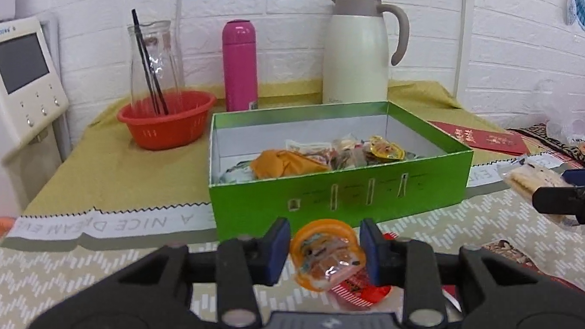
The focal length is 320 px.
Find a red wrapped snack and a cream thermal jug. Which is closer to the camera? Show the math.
Red wrapped snack: at (358, 291), depth ≈ 21.9 cm
Cream thermal jug: at (358, 51), depth ≈ 57.1 cm
Depths: 21.9 < 57.1
Closer: red wrapped snack
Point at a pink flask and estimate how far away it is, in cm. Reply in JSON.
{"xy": [240, 66], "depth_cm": 54.6}
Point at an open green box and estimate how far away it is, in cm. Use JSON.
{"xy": [341, 192], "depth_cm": 29.6}
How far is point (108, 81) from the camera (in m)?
0.543
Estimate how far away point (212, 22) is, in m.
0.576
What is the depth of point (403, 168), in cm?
30.9
